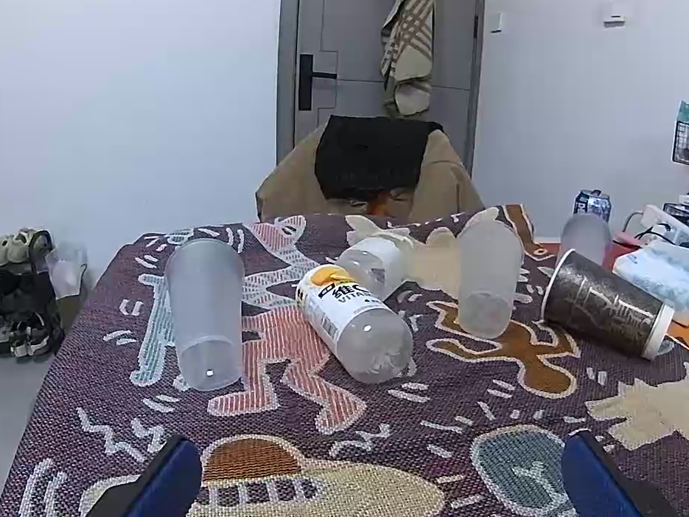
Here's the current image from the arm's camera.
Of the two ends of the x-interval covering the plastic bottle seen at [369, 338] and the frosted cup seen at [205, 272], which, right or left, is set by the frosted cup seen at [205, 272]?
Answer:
Left
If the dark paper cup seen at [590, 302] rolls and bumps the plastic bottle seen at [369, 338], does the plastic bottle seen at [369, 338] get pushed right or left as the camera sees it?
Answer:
Left
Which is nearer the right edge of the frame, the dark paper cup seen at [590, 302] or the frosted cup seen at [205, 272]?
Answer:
The dark paper cup
